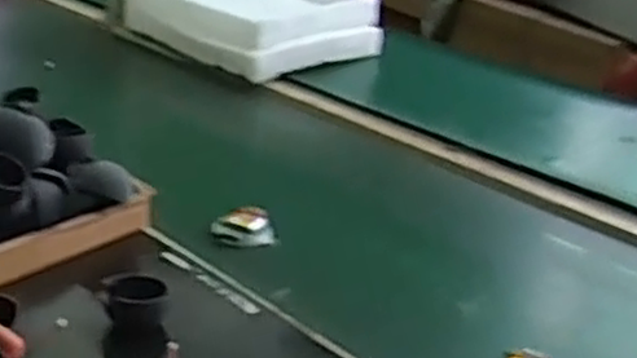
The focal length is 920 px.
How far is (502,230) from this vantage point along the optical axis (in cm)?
105.4

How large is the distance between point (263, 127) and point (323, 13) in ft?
0.92

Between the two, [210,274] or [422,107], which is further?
[422,107]

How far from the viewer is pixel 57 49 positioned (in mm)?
1776

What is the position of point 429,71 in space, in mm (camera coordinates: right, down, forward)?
(188, -186, 1605)

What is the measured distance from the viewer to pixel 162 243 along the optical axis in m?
0.96

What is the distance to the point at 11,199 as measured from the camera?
0.88m

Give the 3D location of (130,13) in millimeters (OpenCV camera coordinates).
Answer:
(-347, -306, 1657)

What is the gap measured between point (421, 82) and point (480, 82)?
110mm

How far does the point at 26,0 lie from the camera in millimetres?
1790

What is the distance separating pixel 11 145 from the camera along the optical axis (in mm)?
938

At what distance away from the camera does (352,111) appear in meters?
1.36

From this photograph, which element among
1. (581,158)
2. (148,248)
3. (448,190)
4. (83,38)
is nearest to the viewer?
(148,248)

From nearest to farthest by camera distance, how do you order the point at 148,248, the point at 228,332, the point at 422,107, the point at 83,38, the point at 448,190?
the point at 228,332
the point at 148,248
the point at 448,190
the point at 422,107
the point at 83,38

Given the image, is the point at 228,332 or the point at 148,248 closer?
the point at 228,332

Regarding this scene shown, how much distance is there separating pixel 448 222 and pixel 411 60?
1.928ft

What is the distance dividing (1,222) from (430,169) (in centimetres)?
52.8

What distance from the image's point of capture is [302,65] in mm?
1499

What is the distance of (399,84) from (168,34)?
415mm

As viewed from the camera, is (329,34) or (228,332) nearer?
(228,332)

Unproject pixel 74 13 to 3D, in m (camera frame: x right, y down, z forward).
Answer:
(-0.483, -0.328, 1.766)

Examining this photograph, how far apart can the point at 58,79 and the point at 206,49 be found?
36.3cm

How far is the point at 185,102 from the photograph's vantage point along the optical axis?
4.998 ft
